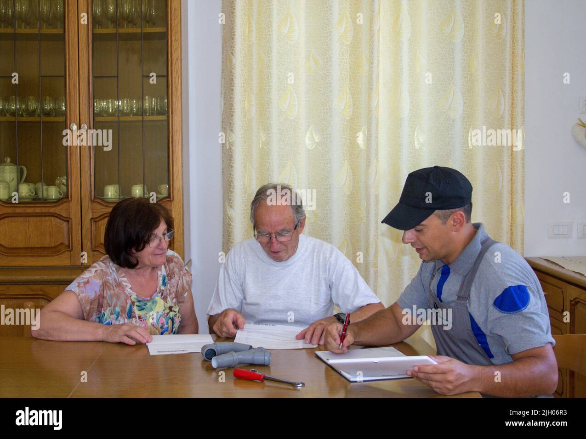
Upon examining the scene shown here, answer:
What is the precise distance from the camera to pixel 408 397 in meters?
1.28

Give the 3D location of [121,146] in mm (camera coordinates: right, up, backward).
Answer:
(-928, 397, -2984)

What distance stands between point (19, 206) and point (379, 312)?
2.06m

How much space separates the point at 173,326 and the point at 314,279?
0.58 m

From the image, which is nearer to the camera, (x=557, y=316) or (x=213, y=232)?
(x=557, y=316)

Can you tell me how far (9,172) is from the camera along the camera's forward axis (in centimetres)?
296

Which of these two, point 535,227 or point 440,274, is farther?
point 535,227

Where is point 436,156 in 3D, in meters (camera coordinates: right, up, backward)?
(0.80, 0.35, -3.06)

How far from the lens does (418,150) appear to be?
3.04m

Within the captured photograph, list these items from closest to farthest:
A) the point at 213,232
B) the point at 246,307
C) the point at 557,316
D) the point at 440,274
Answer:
the point at 440,274, the point at 246,307, the point at 557,316, the point at 213,232

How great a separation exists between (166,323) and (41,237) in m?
1.27

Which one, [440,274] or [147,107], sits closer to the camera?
[440,274]

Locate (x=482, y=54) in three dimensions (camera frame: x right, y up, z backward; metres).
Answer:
(1.03, 0.90, -3.00)

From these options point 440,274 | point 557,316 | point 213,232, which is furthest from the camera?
point 213,232

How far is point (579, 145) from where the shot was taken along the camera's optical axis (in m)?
3.09

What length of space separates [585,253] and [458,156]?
0.93 metres

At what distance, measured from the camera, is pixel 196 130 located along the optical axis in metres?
3.19

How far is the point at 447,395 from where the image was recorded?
4.23 ft

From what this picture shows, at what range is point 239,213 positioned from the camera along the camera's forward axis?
3101 mm

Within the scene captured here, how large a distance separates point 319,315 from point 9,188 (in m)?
1.87

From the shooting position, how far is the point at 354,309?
6.99 feet

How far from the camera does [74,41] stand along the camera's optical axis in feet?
9.49

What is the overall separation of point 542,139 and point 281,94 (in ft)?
4.86
